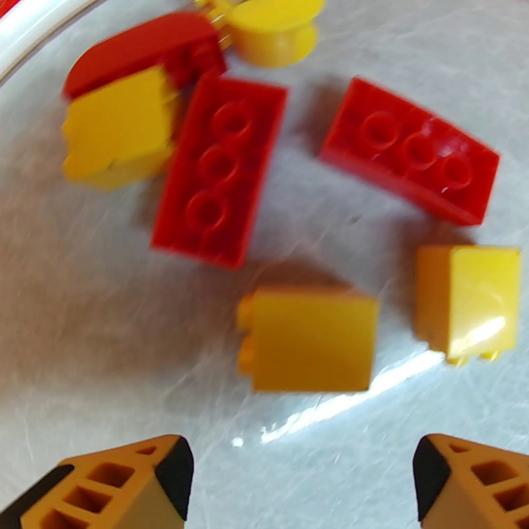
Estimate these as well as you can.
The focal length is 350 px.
**If this photo were flipped vertically, which side would the red lego at pixel (382, 138) be on, left or right?**
right

**Which horizontal direction in the image must a gripper holding the yellow brick at pixel (118, 131) go to deliver it to the red lego at pixel (382, 138), left or right?**
right

**If the yellow brick at pixel (118, 131) slid into the yellow lego at pixel (467, 287), which way would the yellow lego at pixel (467, 287) get knocked from the camera's view, right or left?**
right

**Which side of the yellow lego at pixel (467, 287) is the midpoint between the red oblong plastic brick at pixel (180, 41) and the yellow lego at pixel (467, 287), left or right?**
left

**Which way, right or left, should the robot turn its wrist to bring the red oblong plastic brick at pixel (180, 41) to the middle of the picture?**
left

